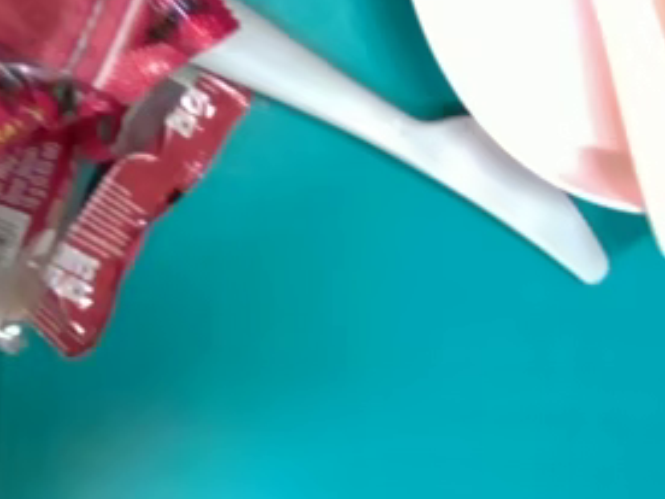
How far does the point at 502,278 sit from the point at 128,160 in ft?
0.41

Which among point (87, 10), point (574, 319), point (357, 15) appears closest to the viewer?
point (87, 10)

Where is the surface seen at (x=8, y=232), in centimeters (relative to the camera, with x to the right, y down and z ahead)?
(-8.1, -0.5, 18.8)

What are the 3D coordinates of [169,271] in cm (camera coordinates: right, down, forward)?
(-4.9, 0.6, 23.1)

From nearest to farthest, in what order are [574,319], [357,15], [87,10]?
[87,10]
[357,15]
[574,319]

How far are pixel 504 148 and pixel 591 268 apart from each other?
0.203ft

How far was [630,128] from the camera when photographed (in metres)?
0.23

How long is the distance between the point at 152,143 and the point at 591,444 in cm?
18.4

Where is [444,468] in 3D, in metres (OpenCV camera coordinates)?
(0.038, 0.075, 0.270)

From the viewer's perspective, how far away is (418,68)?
236mm

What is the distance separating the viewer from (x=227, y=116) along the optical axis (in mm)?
219

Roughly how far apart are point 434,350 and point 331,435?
4.3 centimetres

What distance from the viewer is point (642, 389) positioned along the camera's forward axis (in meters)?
0.28

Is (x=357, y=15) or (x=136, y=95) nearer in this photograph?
(x=136, y=95)

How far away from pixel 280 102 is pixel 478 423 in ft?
0.41

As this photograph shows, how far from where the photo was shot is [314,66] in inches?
8.68

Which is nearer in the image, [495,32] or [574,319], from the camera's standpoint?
[495,32]

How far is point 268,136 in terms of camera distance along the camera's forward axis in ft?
0.75

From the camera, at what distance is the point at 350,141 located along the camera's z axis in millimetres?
237

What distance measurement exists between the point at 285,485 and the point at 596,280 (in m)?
0.12

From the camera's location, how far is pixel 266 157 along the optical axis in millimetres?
231

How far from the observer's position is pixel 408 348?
0.26 metres
